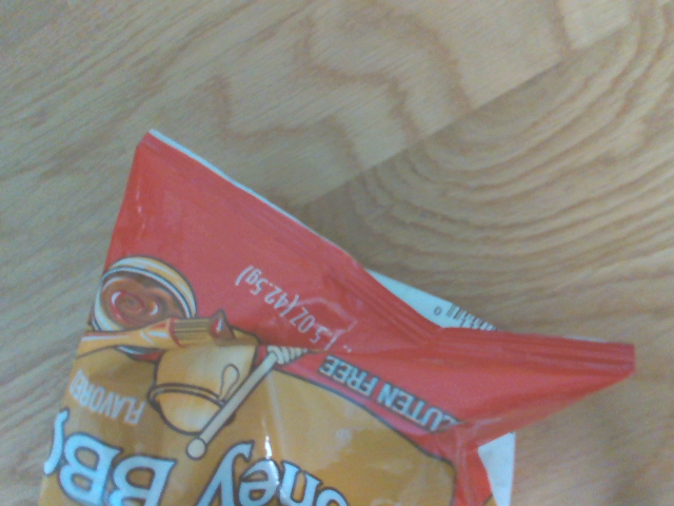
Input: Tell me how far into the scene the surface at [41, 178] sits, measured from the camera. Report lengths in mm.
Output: Depth: 220 millimeters.
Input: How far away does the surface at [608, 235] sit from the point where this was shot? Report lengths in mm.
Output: 178 millimeters or so.
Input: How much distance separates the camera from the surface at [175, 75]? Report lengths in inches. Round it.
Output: Approximately 8 inches.
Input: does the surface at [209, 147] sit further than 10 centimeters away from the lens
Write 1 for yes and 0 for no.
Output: 1
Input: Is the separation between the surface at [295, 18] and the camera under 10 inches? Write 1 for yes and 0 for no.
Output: 1
